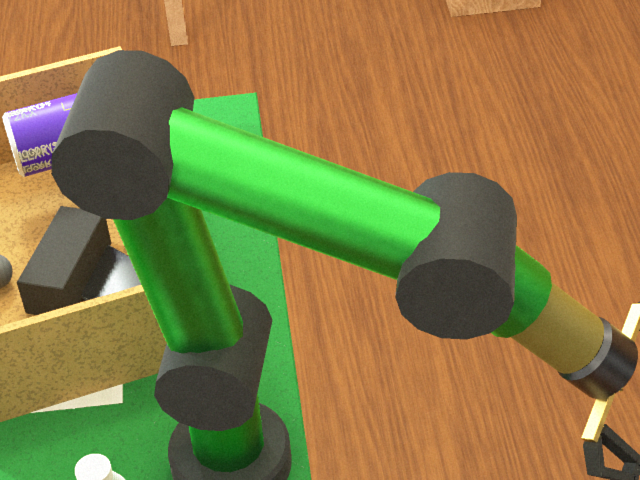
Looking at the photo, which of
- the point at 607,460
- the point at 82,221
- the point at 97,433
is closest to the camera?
the point at 97,433

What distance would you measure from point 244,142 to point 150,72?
8.7 centimetres

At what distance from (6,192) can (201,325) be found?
56.5 centimetres

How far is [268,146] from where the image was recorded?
0.990 metres

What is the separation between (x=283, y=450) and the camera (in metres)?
1.241

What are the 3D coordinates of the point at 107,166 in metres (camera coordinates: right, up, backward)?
(-0.152, 0.053, -0.959)

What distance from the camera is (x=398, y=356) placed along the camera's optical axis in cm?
255.9

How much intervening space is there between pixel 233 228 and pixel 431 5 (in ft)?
6.602

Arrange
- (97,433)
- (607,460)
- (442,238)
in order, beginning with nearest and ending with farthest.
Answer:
(442,238), (97,433), (607,460)

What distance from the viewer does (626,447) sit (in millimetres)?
1093

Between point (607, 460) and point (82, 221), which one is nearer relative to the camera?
point (82, 221)

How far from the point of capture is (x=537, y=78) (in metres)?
3.161

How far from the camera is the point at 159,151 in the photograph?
95.1 centimetres

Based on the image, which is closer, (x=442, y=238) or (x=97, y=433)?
(x=442, y=238)

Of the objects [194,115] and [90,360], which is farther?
[90,360]

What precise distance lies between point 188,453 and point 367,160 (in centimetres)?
178.8

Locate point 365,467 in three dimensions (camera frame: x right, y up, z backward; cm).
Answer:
(8.1, -40.4, -237.6)

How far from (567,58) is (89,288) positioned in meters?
2.022

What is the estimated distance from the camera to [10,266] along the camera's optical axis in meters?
1.446

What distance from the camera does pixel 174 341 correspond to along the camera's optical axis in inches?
43.76

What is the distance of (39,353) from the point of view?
1285mm

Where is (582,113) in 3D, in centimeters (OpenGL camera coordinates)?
(60.1, 28.9, -305.9)

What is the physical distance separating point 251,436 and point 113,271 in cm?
32.9
